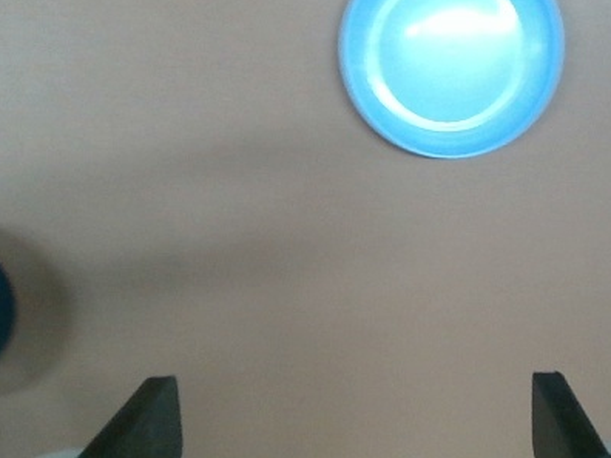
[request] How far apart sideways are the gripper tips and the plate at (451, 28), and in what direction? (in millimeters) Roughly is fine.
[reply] 65 mm right
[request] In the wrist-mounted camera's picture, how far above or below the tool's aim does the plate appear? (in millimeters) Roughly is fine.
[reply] 140 mm up
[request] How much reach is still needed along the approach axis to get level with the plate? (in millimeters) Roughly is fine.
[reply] 400 mm
